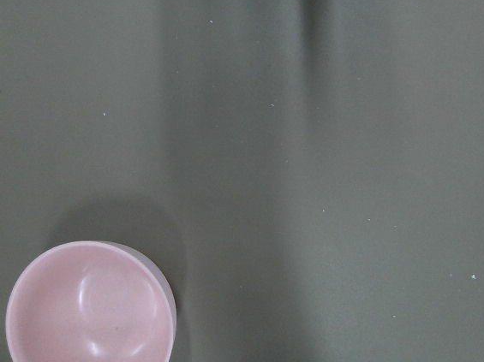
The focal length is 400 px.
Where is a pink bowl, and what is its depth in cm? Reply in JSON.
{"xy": [90, 301], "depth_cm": 34.6}
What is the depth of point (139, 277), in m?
0.342
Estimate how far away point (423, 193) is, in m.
0.334
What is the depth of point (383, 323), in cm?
33.8
